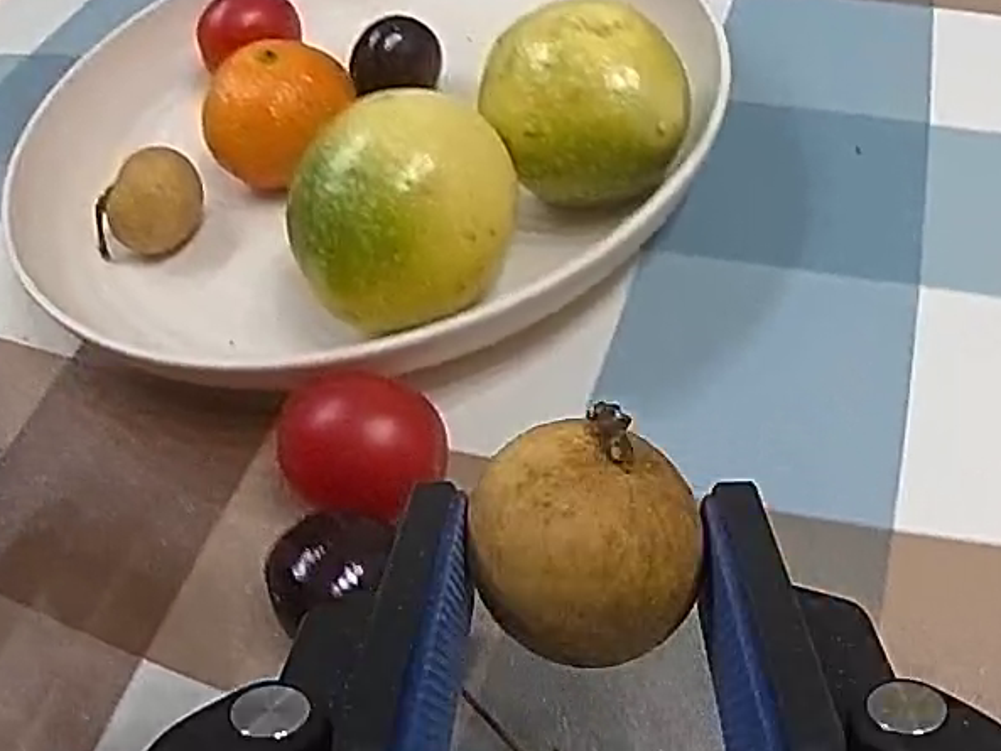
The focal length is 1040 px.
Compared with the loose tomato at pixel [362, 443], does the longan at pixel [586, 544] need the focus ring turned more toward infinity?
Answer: no
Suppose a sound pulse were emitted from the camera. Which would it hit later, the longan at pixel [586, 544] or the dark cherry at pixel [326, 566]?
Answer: the dark cherry
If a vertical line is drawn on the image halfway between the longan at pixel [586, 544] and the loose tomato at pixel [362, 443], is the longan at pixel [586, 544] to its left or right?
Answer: right
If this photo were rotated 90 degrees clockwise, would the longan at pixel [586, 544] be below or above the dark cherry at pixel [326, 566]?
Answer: below
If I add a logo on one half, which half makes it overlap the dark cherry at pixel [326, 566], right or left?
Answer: left
